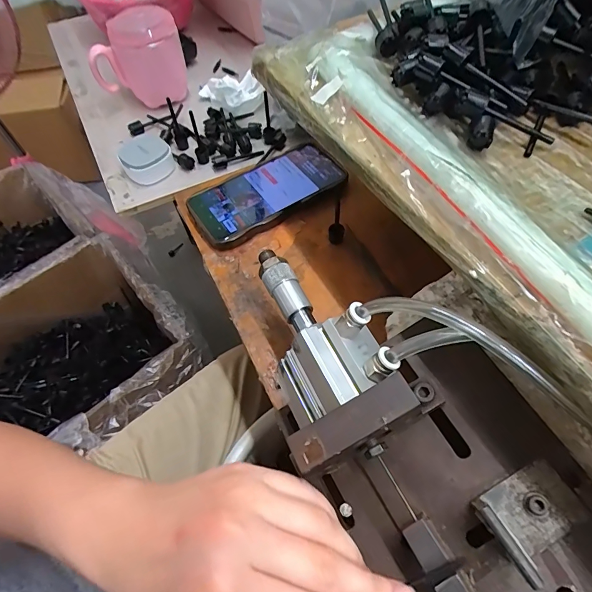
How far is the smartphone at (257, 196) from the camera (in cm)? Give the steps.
Edge pixels: (198, 228), (336, 163)
Physical size across the line of sight ≈ 16.5 cm
Apparent size = √((336 − 198)² + (228 − 163)²) = 153 px
Focal length ≈ 390 px
Distance = focal length × physical size ÷ apparent size = 390 × 16.5 ÷ 153 = 42.1 cm
